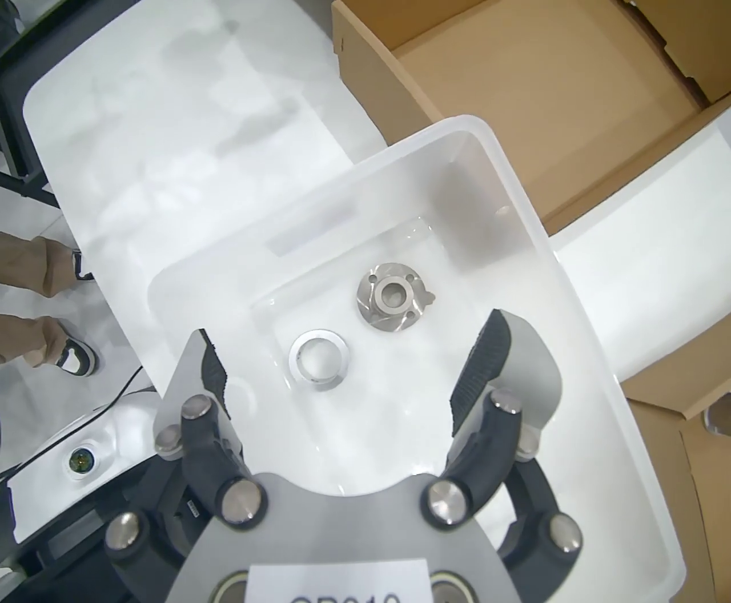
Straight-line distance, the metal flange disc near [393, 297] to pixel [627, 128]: 27 centimeters.
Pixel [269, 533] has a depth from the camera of 5 centimeters.
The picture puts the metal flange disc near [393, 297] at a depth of 22 centimeters.
